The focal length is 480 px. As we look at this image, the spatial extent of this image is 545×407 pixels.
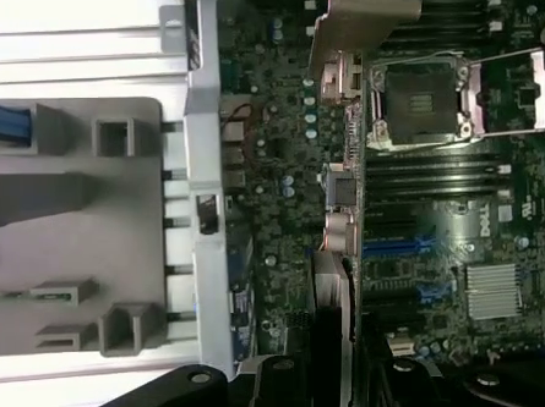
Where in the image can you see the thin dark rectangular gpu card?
[338,205]

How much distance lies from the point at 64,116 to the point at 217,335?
252 millimetres

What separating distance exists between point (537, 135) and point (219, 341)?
309 millimetres

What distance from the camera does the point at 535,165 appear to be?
385mm

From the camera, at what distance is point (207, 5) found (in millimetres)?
249

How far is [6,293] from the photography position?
1.316 feet

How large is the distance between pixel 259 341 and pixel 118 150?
189mm

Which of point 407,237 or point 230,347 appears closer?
point 230,347

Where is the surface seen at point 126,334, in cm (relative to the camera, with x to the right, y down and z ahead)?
(-11.3, 10.2, 39.1)

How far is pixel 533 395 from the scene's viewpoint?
92 mm

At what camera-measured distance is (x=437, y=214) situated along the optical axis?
38.9cm

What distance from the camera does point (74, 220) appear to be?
16.06 inches

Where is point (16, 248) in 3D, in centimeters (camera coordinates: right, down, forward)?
(-20.6, 3.6, 40.8)

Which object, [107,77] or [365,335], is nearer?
[365,335]

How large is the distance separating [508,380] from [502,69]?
0.347 metres

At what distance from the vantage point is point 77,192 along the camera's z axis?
0.397 meters

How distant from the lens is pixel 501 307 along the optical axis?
38.9 cm

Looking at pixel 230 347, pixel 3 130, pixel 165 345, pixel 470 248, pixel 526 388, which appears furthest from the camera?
pixel 165 345
